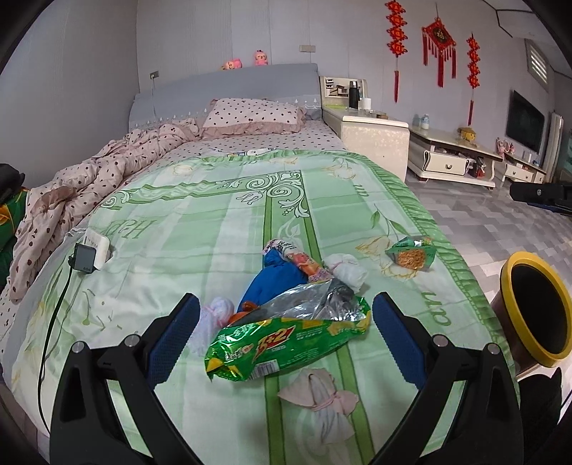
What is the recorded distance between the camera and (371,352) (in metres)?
0.213

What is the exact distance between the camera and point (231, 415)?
161 millimetres

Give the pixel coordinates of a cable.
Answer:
(59, 302)

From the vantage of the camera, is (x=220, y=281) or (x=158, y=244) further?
(x=158, y=244)

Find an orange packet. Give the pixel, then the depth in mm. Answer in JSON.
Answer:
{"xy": [307, 267], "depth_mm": 323}

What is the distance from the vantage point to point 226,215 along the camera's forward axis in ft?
1.616

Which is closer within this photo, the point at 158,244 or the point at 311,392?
the point at 311,392

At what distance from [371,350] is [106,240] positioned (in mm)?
550

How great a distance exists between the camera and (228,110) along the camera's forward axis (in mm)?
1480

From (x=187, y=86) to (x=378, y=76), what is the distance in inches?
77.87

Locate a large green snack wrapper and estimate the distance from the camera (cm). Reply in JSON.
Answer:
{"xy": [286, 343], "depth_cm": 19.8}

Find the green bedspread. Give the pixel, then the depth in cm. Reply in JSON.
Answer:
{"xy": [215, 222], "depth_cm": 47.2}

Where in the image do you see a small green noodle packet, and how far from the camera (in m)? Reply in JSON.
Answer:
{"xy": [411, 252], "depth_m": 0.306}

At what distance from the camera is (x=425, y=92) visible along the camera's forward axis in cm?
179.4

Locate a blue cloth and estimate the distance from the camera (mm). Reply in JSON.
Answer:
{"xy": [275, 283], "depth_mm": 304}

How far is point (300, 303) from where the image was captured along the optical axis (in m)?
0.192

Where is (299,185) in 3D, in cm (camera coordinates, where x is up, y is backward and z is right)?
(12.7, -58.3, 3.3)

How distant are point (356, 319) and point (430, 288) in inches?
6.40

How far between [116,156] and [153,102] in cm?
94.3

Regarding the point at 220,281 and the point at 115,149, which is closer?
the point at 220,281

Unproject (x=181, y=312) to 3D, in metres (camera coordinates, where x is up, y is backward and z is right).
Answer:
(-0.036, -0.086, -0.047)

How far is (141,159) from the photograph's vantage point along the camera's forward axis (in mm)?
1040

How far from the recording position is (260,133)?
1479 millimetres
